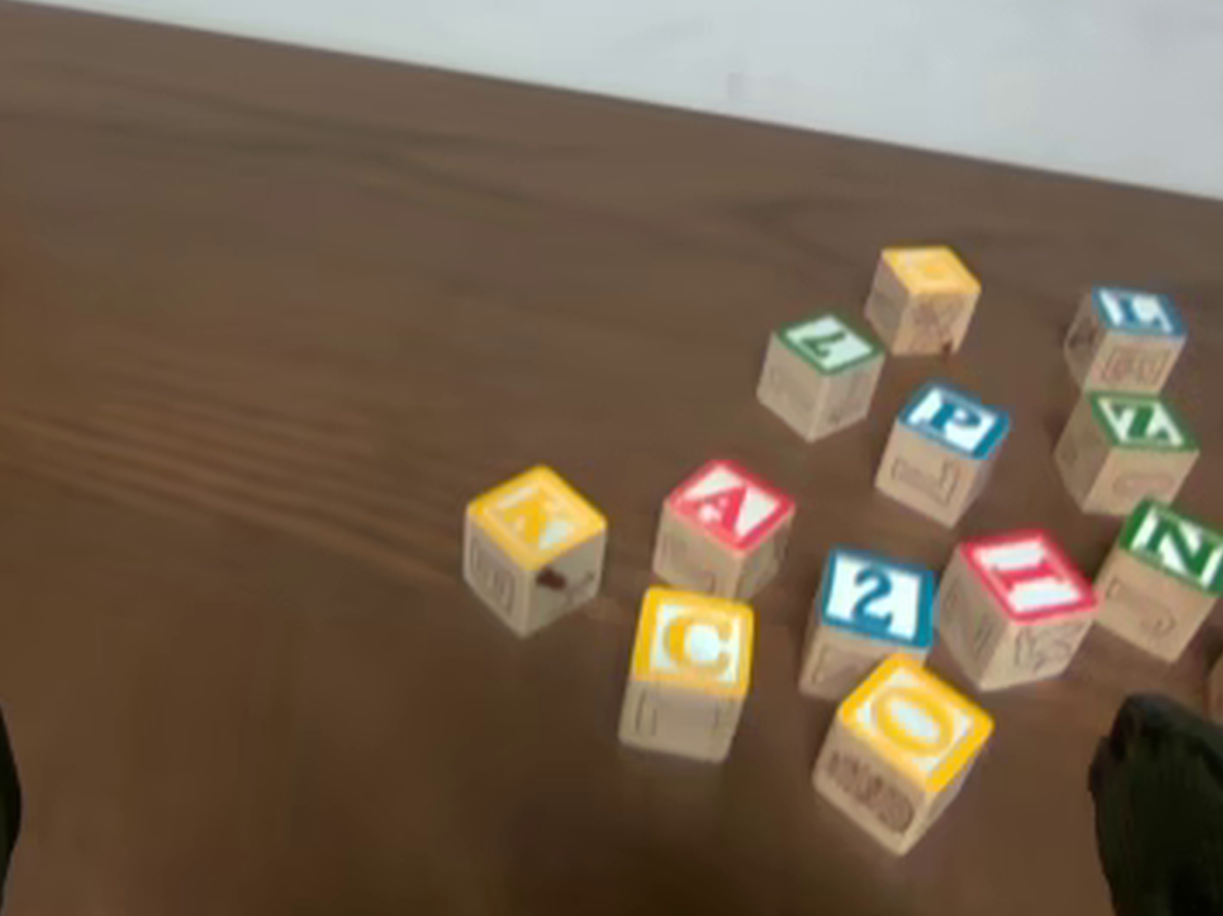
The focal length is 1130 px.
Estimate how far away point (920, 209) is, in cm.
53.7
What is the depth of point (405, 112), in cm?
58.2
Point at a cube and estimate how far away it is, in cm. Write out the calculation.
Location: (910, 731)
Edges: (848, 813), (949, 690)
Span in pixels = √((949 - 848)² + (813 - 690)²) = 159 px
Real span ≈ 4.0 cm
Depth = focal length × real span / span in pixels = 1130 × 4.0 / 159 = 28.4 cm
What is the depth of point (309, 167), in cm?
52.9
